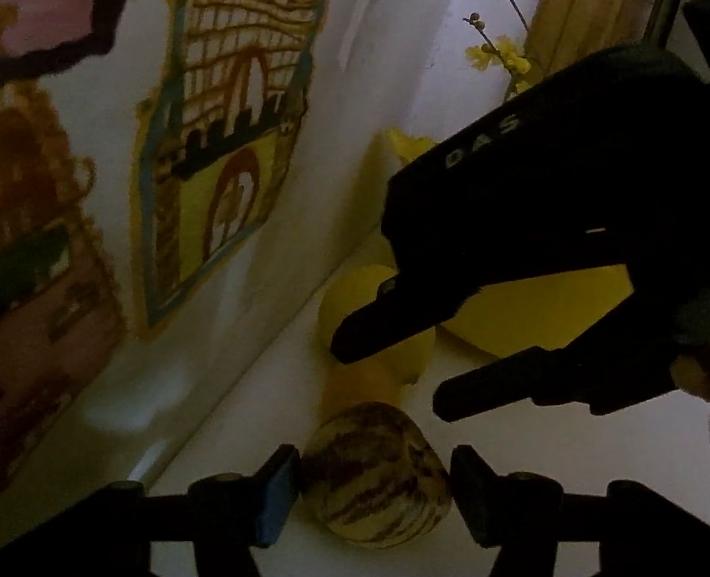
Operator: Would you say pixel (241, 262) sits under 60 mm away from the camera?
Robot: No
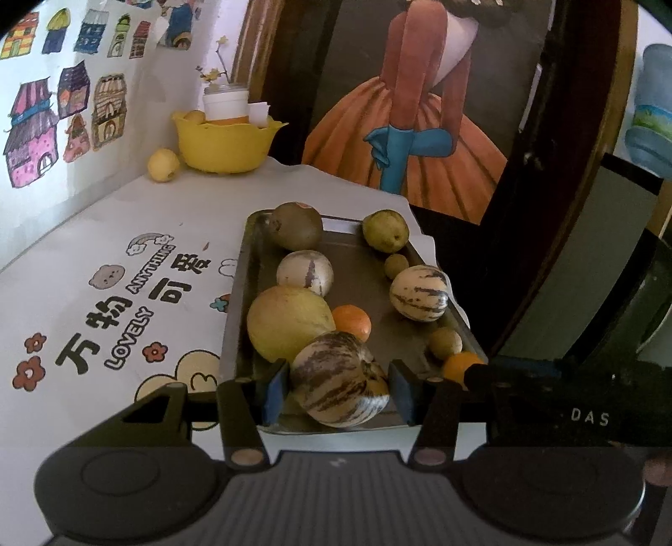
Operator: Would you say pixel (585, 158) sits under 1000 mm away from the camera?
Robot: Yes
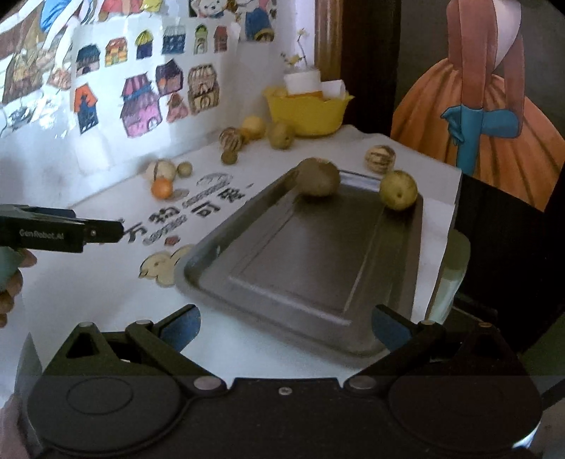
Operator: Would you say pixel (321, 344) sits under 320 mm away from the camera?
Robot: Yes
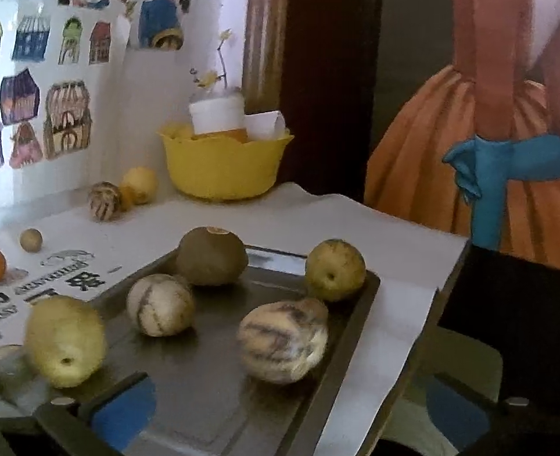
Operator: Would you say pixel (49, 192) sits under 400 mm away from the camera?
Robot: No
